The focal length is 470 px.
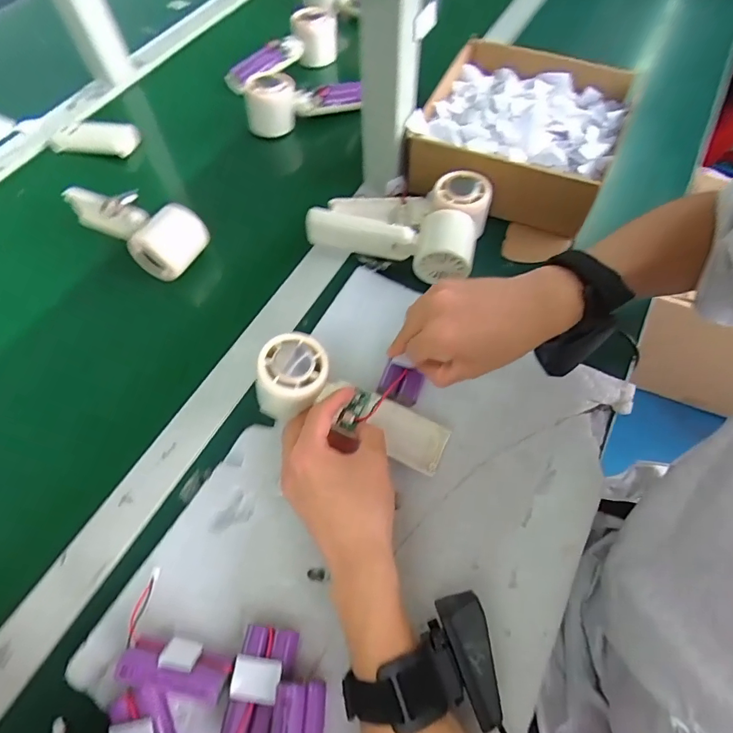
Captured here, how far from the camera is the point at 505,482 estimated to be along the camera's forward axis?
1.219 feet

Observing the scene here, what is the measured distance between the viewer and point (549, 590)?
13.30 inches

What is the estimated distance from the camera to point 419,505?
0.37m

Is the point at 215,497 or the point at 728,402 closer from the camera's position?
the point at 215,497

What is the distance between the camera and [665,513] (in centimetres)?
33.4

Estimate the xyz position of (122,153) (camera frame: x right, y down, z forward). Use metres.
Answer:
(-0.303, -0.265, 0.579)

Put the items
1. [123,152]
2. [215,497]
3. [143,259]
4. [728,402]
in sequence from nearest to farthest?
1. [215,497]
2. [143,259]
3. [123,152]
4. [728,402]

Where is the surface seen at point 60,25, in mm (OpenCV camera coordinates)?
(-391, -436, 595)

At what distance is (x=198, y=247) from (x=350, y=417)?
0.838ft

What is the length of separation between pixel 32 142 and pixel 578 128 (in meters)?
0.66

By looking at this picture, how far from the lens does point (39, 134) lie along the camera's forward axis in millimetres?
590

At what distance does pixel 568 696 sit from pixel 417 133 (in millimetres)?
546

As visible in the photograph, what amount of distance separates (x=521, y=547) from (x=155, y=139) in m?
0.76

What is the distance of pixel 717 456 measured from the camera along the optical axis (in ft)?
0.99

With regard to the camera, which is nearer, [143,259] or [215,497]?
[215,497]

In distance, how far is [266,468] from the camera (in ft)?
1.26

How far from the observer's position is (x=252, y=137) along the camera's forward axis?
2.030ft

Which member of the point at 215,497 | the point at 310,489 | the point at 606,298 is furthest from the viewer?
the point at 215,497

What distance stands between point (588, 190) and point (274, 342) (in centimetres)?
33.4

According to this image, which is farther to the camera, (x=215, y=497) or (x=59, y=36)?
(x=59, y=36)

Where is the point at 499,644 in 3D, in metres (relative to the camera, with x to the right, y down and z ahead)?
(0.091, 0.191, 0.320)

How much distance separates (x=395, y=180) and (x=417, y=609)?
1.433 ft

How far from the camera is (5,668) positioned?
12.75 inches
